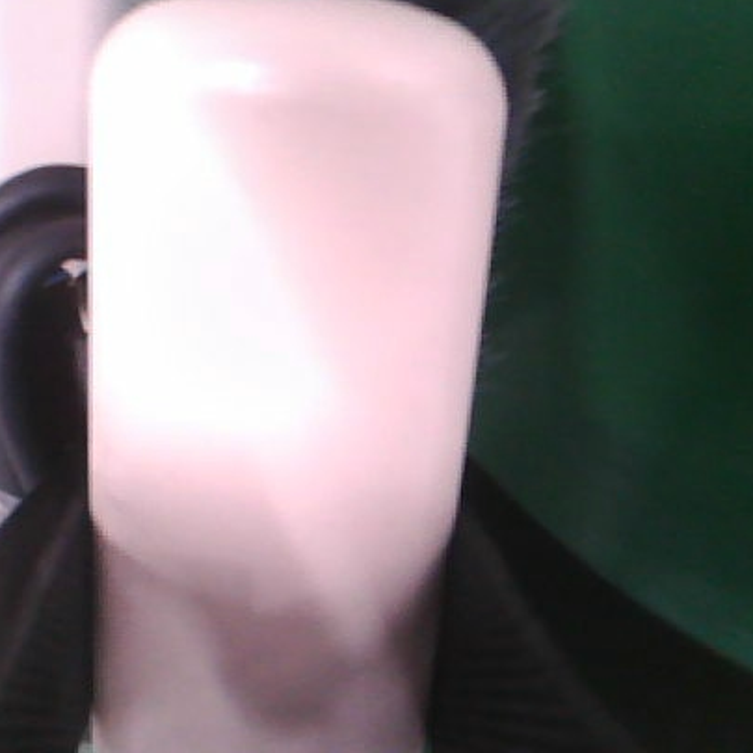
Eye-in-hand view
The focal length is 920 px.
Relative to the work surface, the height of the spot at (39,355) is 0.030 m.
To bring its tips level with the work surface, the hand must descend 0.036 m.
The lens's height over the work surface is 0.134 m.
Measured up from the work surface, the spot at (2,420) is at 0.036 m.
